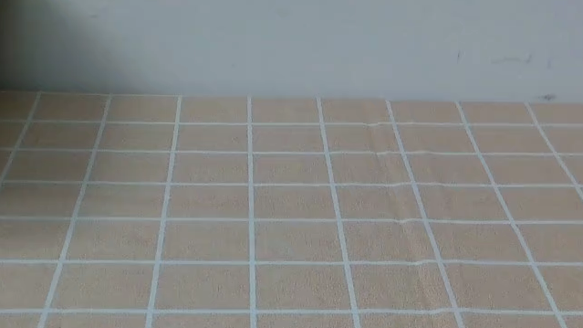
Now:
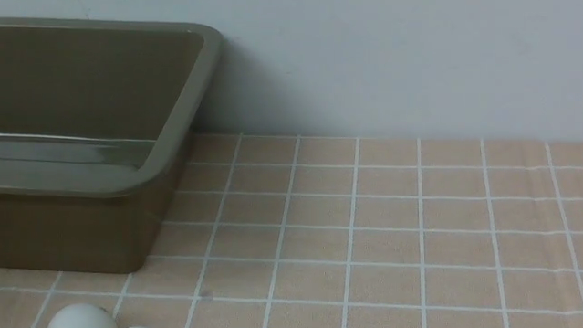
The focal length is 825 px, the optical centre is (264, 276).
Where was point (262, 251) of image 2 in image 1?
[56, 209]
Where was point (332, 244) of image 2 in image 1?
[144, 200]
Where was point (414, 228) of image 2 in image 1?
[242, 183]
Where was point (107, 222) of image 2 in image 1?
out of view
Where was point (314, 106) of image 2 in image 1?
[127, 58]
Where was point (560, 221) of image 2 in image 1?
[406, 174]
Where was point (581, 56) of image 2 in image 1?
out of view
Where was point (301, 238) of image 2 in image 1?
[106, 194]
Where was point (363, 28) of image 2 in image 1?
out of view
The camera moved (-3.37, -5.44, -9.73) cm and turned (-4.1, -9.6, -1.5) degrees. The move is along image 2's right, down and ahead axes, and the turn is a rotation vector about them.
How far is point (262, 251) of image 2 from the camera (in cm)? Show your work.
In image 1: (56, 209)
Lens distortion: small
With the camera's turn undone = (56, 209) rotated by (4.1, 9.6, 1.5) degrees = (200, 148)
Parallax in y = 148 - 251 = -103 px
Pixels from centre = 148 - 276 = -128 px
Depth = (focal length * move down - pixels from centre * move ahead) / parallax = (825 * (-5.44) - (-128) * (-9.73)) / (-103) = (-4488 - 1245.44) / (-103) = -5733.44 / (-103) = 55.7 cm
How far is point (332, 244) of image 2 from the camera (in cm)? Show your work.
In image 1: (144, 200)
Lens distortion: small
With the camera's turn undone = (144, 200) rotated by (4.1, 9.6, 1.5) degrees = (285, 140)
Parallax in y = 140 - 244 = -104 px
Pixels from centre = 140 - 276 = -136 px
Depth = (focal length * move down - pixels from centre * move ahead) / parallax = (825 * (-5.44) - (-136) * (-9.73)) / (-104) = (-4488 - 1323.28) / (-104) = -5811.28 / (-104) = 55.9 cm
